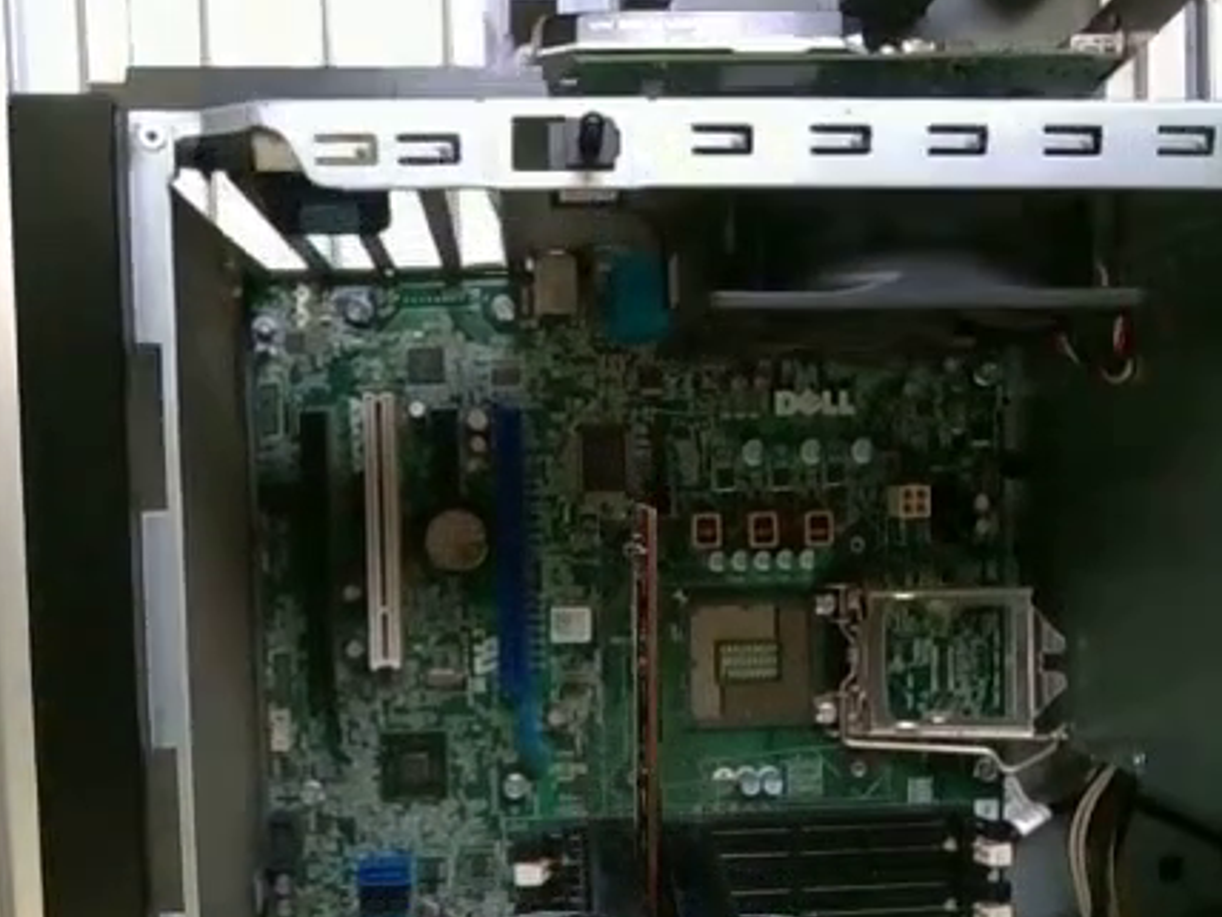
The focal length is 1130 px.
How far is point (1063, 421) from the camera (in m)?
0.353
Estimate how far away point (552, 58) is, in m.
0.302
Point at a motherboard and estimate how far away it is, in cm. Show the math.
Location: (561, 549)
Endpoints: (257, 619), (1002, 602)
Span in pixels = √((1002 − 257)² + (619 − 602)²) = 745 px
Real span ≈ 23.9 cm
Depth = focal length × real span ÷ span in pixels = 1130 × 23.9 ÷ 745 = 36.3 cm
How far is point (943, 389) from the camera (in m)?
0.371
